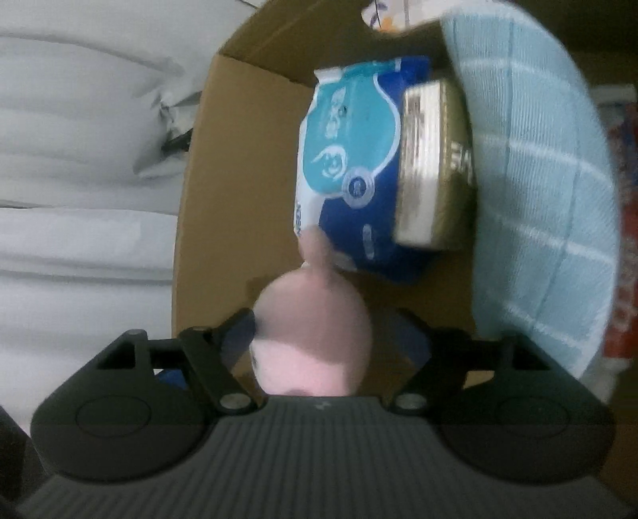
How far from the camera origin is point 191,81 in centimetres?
100.9

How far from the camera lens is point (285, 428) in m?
0.049

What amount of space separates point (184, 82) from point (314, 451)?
1.350 metres

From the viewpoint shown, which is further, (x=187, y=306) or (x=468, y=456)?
(x=187, y=306)

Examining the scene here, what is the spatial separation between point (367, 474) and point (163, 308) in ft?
3.915

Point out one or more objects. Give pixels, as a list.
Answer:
- light blue checked towel (538, 180)
- gold-coloured packet (435, 168)

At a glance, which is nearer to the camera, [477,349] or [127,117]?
[477,349]

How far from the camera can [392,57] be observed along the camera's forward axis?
0.503 feet

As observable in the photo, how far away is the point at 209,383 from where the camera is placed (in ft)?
0.208

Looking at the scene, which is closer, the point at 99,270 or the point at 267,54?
the point at 267,54

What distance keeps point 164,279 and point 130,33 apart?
1.016m

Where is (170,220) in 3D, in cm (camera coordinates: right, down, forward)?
(-57.2, -10.9, 99.7)

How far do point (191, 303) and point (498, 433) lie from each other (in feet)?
0.769

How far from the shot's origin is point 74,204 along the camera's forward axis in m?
0.818

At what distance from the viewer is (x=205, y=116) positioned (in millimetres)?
213

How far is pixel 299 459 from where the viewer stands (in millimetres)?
42

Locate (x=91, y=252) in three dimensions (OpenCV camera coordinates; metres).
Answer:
(-0.847, 0.006, 0.840)

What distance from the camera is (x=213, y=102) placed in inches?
8.43
